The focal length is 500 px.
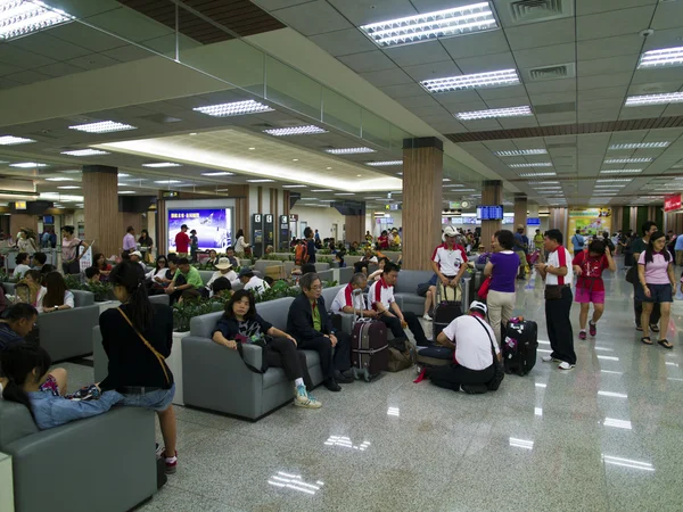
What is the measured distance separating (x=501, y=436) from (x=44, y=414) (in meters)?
3.20

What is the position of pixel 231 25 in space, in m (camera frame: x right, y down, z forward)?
(-1.15, -2.40, 5.18)

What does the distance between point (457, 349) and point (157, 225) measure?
65.7ft

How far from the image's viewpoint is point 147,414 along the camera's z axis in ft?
9.77

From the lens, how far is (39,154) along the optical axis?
12227 mm

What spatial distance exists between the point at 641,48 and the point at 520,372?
12.4ft

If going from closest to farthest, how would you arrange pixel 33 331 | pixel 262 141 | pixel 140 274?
pixel 140 274 < pixel 33 331 < pixel 262 141

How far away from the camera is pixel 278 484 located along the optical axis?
3.22 metres

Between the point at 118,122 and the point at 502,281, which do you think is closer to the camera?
the point at 502,281

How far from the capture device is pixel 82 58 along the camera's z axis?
6.21 m

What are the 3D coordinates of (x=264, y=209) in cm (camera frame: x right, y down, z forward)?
(-335, -201, 2166)

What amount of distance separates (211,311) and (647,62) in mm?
5775

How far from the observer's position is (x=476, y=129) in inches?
389

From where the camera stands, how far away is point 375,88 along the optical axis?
730 cm

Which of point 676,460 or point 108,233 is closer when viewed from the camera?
point 676,460

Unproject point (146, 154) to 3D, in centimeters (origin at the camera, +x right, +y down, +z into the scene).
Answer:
(-498, -260, 1268)

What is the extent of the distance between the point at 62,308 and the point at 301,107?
406 centimetres

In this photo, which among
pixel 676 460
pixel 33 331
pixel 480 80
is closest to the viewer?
pixel 676 460

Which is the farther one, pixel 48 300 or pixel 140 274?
pixel 48 300

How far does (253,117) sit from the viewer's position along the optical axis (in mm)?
8266

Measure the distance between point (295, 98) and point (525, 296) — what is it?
307 inches

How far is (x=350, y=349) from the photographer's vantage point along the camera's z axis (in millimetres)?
5371

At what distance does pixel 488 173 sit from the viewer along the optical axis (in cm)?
1730
